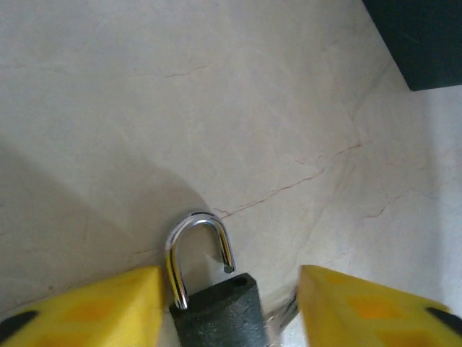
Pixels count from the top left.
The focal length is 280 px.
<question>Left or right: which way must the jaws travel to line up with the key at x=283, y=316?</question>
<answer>Right</answer>
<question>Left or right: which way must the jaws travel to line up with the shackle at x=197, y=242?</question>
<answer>Left</answer>
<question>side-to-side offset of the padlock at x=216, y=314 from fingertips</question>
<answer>Left by 0.4 cm</answer>
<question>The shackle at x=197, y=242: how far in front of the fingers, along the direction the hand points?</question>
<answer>1.4 cm</answer>
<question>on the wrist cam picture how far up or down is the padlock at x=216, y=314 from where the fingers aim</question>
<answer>Down by 0.9 cm</answer>
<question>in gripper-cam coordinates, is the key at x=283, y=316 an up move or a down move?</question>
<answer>Down</answer>
